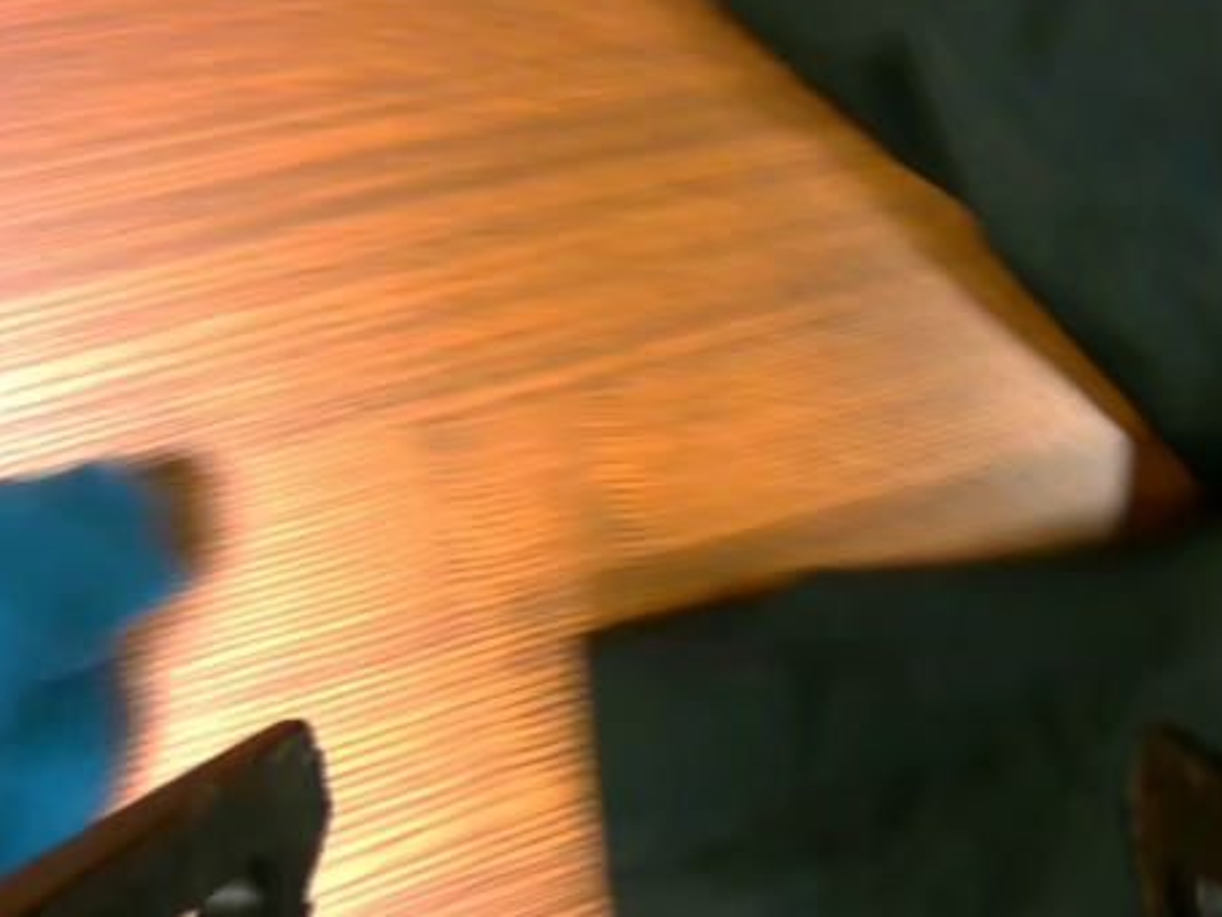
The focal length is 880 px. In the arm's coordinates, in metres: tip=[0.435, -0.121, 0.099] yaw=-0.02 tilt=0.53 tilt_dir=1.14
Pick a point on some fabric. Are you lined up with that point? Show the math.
Fabric: at (14, 578)
Going straight down, the gripper lands at: (619, 612)
Error right in the image ~ -0.109 m
Error up in the image ~ 0.012 m
Image right, in the arm's axes = (cos(yaw), sin(yaw)) = (cos(-0.02), sin(-0.02)) = (1.000, -0.020)
Image up, in the arm's axes = (-sin(yaw), cos(yaw)) = (0.020, 1.000)
Move = error right * image right + error up * image up = -0.109 * (1.000, -0.020) + 0.012 * (0.020, 1.000) = (-0.109, 0.014) m
New position = tip + move = (0.435, -0.121) + (-0.109, 0.014) = (0.326, -0.107) m
Distance to move = sqrt((-0.109)**2 + 0.014**2) = 0.110 m
Lined up (within 0.02 m)? 0.110 >= 0.02, so no
